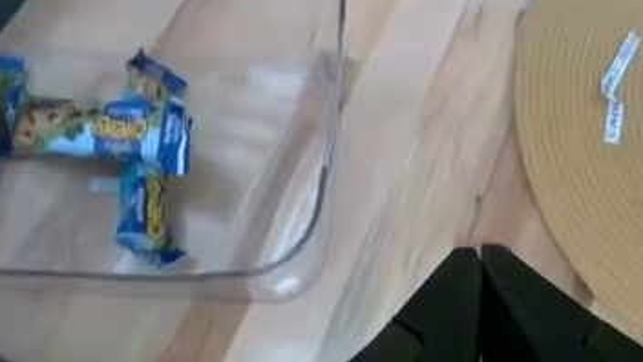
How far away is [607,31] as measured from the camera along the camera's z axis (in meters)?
0.36

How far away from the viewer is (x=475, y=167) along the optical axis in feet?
1.13

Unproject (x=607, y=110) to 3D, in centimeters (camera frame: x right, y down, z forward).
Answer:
(17.7, -4.4, 34.4)

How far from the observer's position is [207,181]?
362 mm

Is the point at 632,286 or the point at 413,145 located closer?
the point at 632,286

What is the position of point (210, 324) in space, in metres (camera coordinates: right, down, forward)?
(-0.057, 0.076, 0.332)

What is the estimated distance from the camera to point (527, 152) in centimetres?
34.1

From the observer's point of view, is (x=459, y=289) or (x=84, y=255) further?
(x=84, y=255)

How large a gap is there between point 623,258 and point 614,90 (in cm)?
10.9

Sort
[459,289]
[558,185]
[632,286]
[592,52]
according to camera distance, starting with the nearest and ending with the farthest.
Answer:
1. [459,289]
2. [632,286]
3. [558,185]
4. [592,52]

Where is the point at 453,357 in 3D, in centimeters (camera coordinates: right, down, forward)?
(1.5, 2.0, 6.5)

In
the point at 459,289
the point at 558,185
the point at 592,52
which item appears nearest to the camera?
the point at 459,289

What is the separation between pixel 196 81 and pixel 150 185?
8.6cm

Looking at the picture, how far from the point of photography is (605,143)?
33.7 centimetres

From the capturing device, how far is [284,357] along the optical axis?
0.32 metres

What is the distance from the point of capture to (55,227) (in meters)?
0.36

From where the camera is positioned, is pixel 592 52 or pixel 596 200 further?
pixel 592 52

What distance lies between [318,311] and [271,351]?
3.2 centimetres

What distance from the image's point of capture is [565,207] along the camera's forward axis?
12.83 inches

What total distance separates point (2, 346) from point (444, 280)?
0.32 meters

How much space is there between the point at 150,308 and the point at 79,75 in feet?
0.52

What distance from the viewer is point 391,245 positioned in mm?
334

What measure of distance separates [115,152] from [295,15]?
147 mm
